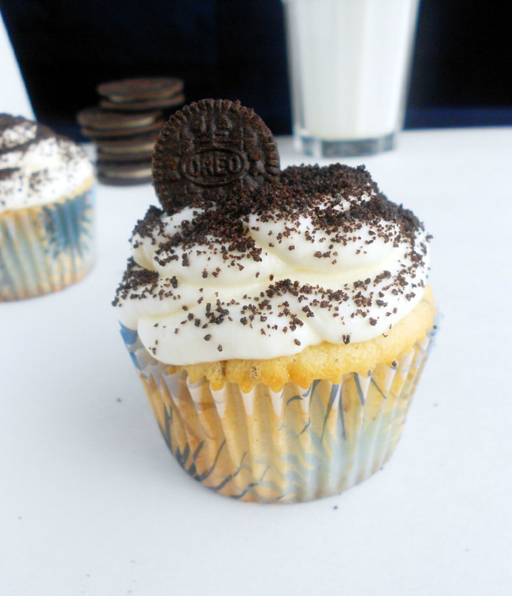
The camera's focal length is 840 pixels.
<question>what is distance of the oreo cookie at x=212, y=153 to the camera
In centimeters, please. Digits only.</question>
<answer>20</answer>
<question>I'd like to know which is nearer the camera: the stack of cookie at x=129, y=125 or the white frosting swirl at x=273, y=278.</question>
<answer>white frosting swirl</answer>
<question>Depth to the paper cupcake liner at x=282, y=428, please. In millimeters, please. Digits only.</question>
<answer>187</answer>
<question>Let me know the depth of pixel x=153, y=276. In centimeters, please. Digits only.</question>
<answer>19</answer>
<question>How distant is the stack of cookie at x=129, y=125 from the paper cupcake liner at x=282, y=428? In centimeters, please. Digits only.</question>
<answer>23</answer>
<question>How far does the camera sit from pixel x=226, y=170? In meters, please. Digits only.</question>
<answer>0.20</answer>
